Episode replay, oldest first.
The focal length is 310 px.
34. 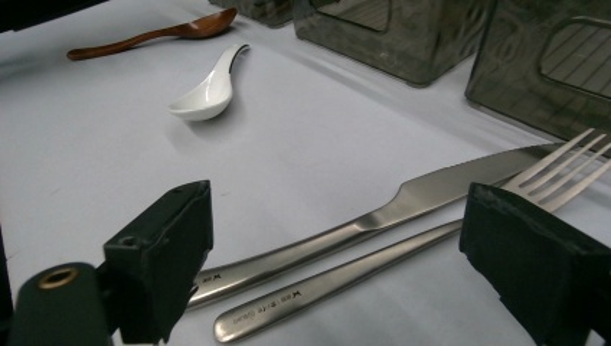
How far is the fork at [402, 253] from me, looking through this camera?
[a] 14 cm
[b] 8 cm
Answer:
a
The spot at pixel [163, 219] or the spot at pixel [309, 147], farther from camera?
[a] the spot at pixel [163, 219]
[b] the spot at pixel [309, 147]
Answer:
b
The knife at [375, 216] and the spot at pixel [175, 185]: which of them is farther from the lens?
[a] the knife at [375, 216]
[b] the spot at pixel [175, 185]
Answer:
b
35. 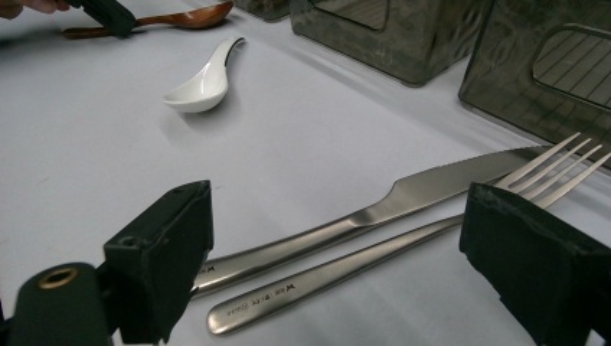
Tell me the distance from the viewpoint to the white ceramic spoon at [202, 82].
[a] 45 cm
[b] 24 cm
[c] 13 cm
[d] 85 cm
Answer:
b
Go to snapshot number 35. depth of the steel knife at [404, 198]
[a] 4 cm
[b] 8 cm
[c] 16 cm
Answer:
c
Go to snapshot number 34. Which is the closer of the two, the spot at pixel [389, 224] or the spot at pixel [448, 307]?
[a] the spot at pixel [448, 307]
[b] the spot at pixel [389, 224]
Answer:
a
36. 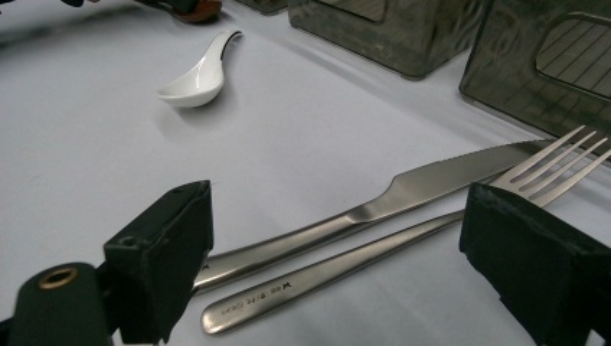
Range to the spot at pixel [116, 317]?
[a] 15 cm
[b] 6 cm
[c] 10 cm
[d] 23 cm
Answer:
b
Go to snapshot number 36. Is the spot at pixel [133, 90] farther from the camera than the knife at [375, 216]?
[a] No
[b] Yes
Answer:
b
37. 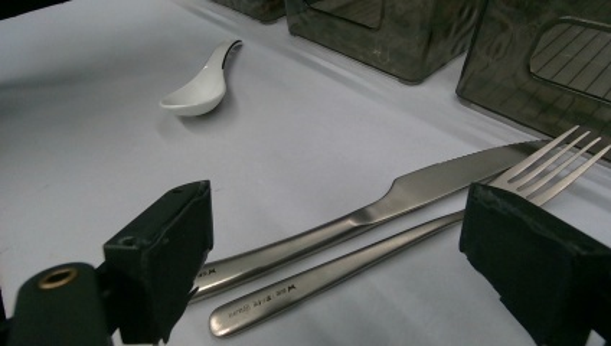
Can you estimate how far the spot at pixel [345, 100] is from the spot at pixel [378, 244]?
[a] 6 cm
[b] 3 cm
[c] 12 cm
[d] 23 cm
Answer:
c
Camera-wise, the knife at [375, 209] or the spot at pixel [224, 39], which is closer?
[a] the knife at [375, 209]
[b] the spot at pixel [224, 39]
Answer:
a
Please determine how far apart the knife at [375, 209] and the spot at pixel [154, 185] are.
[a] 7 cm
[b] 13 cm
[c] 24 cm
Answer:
b
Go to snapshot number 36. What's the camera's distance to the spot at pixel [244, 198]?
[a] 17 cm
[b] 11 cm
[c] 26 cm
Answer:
a
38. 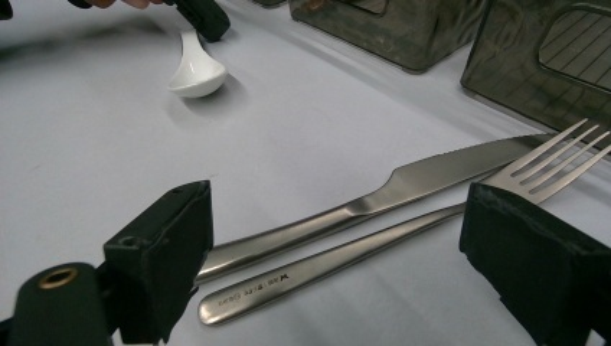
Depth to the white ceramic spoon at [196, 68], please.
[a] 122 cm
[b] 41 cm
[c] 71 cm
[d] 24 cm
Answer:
d
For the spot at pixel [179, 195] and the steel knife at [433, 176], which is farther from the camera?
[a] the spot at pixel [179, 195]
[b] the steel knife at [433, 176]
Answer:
b
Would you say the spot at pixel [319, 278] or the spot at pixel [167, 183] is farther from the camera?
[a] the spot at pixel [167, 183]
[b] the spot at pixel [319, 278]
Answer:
a
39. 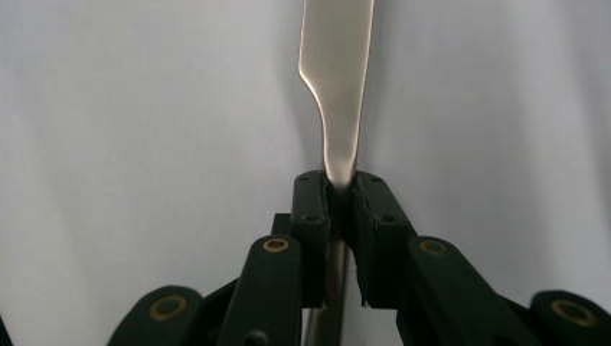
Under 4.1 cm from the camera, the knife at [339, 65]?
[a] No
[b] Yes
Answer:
a
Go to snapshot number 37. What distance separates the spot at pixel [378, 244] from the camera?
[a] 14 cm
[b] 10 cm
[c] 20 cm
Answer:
a
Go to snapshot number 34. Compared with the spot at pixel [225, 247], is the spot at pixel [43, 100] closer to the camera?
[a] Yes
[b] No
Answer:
b
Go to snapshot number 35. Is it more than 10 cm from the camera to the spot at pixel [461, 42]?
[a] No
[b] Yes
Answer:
b
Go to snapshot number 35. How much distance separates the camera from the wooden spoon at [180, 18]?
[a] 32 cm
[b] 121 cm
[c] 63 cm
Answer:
a
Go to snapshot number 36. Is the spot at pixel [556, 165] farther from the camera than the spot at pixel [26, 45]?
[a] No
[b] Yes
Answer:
a
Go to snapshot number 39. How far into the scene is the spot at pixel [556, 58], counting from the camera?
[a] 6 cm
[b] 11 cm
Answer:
b
